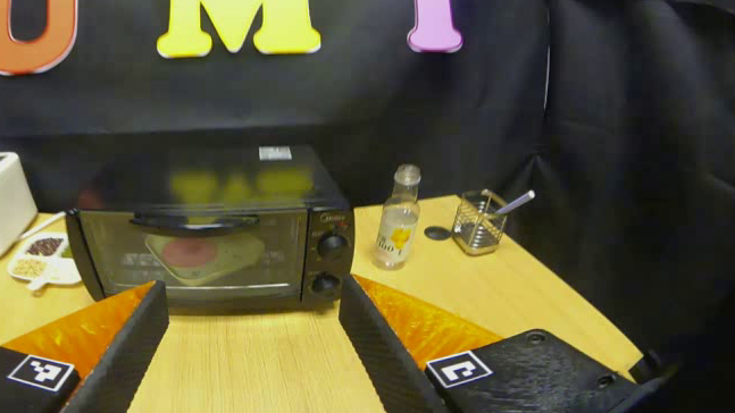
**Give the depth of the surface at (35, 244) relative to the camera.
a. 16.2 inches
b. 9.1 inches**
a. 16.2 inches

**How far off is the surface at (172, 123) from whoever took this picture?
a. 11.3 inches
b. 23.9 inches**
b. 23.9 inches

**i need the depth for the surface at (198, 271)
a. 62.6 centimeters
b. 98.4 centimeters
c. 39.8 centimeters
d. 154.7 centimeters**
c. 39.8 centimeters

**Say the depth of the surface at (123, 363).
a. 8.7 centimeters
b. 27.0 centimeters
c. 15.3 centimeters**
a. 8.7 centimeters

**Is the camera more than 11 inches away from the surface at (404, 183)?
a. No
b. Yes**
b. Yes

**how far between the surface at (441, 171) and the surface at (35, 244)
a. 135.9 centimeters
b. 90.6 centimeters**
b. 90.6 centimeters

